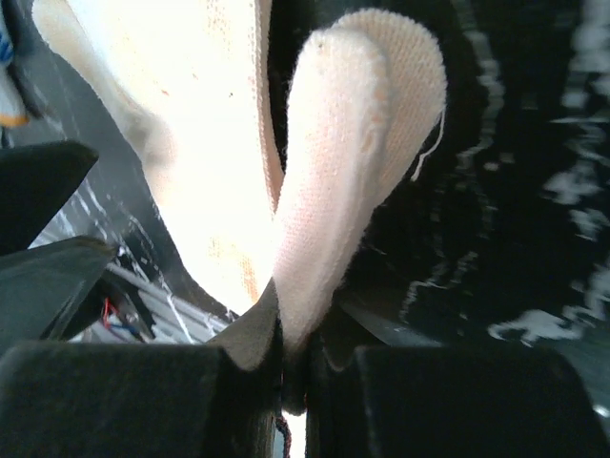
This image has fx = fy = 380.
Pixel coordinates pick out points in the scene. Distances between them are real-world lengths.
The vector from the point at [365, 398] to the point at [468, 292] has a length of 8.8 cm.
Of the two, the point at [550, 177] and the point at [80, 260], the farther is the point at [80, 260].
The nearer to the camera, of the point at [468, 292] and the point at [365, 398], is the point at [365, 398].
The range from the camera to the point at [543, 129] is 7.3 cm.
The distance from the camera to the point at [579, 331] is 9.2 cm.
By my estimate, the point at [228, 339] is 8.1 cm from the camera.
